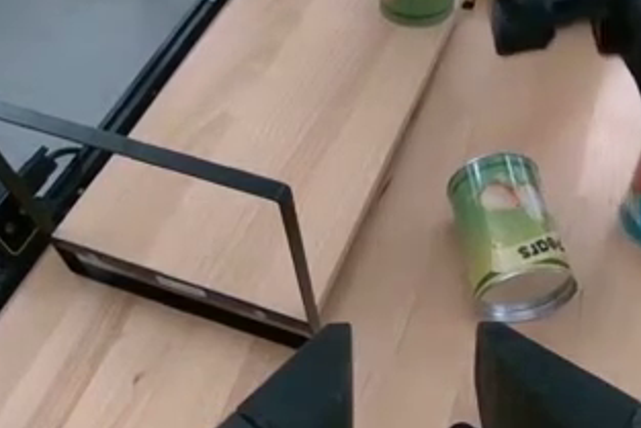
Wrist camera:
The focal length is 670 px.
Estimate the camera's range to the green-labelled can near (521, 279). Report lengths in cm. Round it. 42 centimetres.
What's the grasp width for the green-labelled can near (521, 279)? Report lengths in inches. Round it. 2 inches.
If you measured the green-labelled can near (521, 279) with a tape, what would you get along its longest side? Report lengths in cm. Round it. 12 centimetres.
